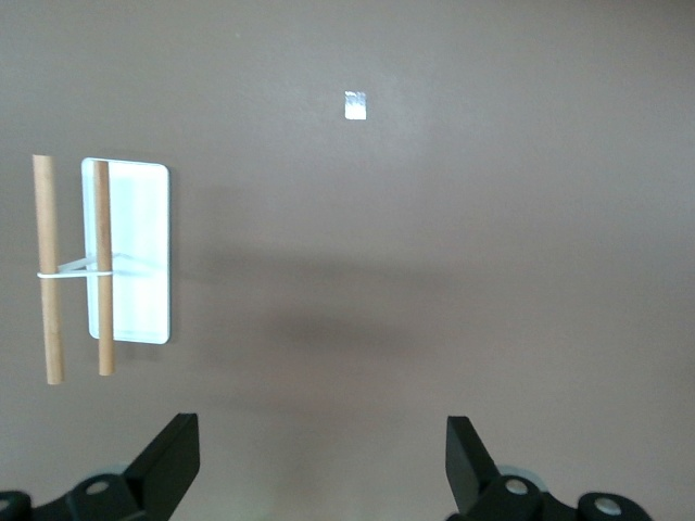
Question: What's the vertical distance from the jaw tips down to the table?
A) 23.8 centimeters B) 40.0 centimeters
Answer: B

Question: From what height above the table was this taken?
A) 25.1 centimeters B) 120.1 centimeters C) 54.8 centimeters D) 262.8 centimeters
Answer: C

